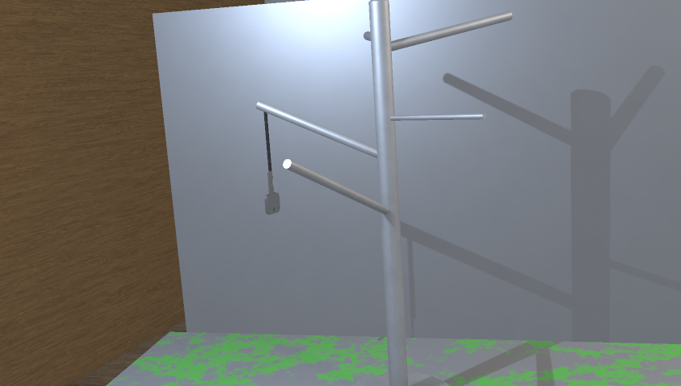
Can you tell how far the key at [271, 198] is from the camera, in inches?
=> 33 inches
distance camera the spot at pixel [572, 133]
Give it in inches.
=> 41 inches
Looking at this photo, is the spot at pixel [325, 181] farther from the camera than the spot at pixel [362, 379]? (Y/N)
=> N
